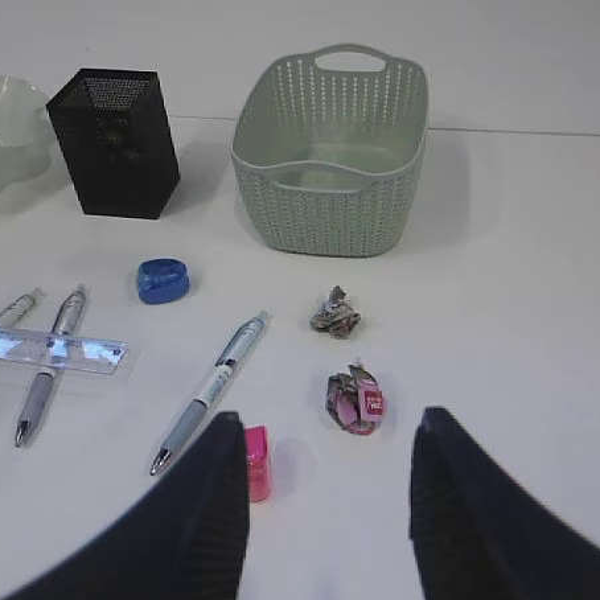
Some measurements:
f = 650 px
Input: Say how the jaws should travel, in their own frame, to arrive at the pink pencil sharpener. Give it in centimetres.
Output: left 3.7, down 16.2, forward 21.5
Input: How far away from the viewer does the pen seen at (247, 333) sit, in centimetres?
Output: 47.9
Input: Operator check: the pen seen at (247, 333) left or right of TCP?
Output: left
